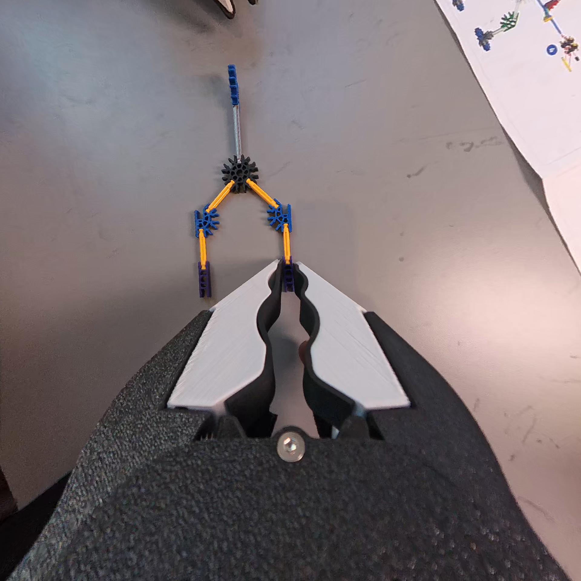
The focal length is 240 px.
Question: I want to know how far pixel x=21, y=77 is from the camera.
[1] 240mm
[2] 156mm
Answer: 2

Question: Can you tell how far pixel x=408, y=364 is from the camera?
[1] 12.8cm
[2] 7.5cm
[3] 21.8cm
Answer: 2

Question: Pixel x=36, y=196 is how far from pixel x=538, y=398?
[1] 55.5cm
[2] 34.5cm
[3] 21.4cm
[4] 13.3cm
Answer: 2

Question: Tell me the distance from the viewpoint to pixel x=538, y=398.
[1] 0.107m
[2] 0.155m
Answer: 2

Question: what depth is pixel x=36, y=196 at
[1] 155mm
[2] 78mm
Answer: 1

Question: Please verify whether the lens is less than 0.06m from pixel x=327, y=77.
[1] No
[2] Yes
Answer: 1

